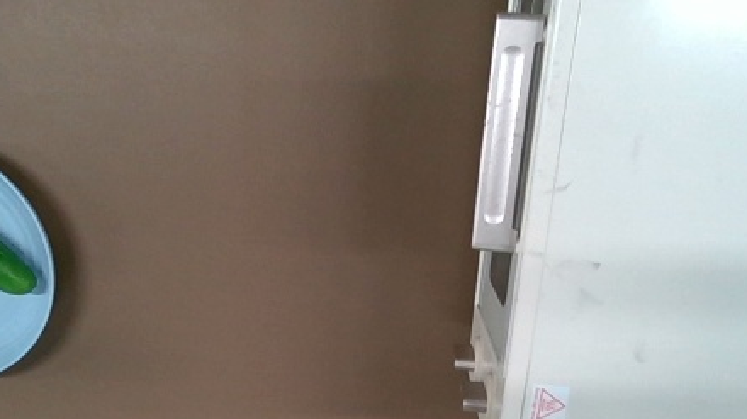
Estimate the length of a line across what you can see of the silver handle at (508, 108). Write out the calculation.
Actual size ≈ 13.2 cm
Edges: (491, 249), (521, 14)
Size in pixels = √((521 - 491)² + (249 - 14)²) = 237 px
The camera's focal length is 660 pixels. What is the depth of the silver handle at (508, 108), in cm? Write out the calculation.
Distance = focal length · actual size / size in pixels = 660 · 13.2 / 237 = 36.8 cm
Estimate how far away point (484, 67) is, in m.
0.540
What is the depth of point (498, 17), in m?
0.357
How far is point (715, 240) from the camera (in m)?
0.368
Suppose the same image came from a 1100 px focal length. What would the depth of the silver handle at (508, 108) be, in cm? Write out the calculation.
Distance = focal length · actual size / size in pixels = 1100 · 13.2 / 237 = 61.3 cm
